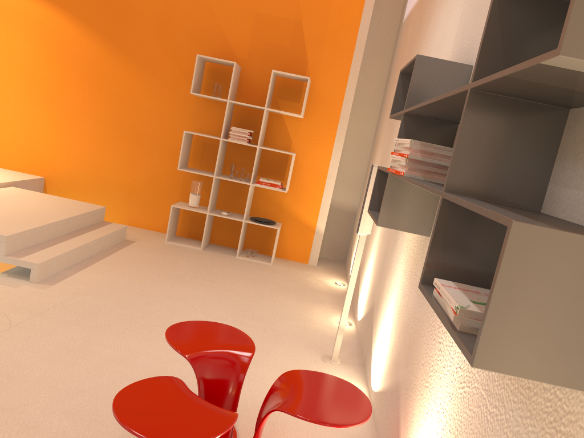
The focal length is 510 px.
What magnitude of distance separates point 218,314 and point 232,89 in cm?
258

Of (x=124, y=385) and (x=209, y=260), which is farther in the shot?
(x=209, y=260)

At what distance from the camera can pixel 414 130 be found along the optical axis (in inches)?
90.2

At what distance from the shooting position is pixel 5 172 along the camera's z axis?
565 centimetres

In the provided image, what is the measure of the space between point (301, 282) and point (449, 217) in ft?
12.5

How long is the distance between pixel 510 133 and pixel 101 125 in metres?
5.28

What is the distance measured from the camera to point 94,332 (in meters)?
3.04

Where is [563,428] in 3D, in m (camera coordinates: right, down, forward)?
(0.54, 0.41, 1.00)

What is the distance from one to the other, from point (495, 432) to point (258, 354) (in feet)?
6.84

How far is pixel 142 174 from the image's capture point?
578 centimetres

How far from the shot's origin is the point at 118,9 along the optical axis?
217 inches

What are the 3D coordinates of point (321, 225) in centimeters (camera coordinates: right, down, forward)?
(33, 7, 575)

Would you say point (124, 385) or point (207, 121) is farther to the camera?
point (207, 121)

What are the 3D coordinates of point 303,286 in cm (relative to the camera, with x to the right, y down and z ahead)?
(11, 65, 492)

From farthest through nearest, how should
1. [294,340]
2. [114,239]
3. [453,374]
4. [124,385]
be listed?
1. [114,239]
2. [294,340]
3. [124,385]
4. [453,374]

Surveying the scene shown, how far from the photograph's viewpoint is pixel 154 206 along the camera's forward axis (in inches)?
229

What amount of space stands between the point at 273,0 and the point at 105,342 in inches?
158

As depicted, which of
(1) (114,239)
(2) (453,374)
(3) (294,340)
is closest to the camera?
(2) (453,374)

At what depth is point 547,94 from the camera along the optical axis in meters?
1.13

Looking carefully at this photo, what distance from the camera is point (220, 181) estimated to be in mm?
5737

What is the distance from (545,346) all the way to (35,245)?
3.95m

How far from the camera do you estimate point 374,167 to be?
10.2 feet

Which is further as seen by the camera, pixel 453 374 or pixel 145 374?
pixel 145 374
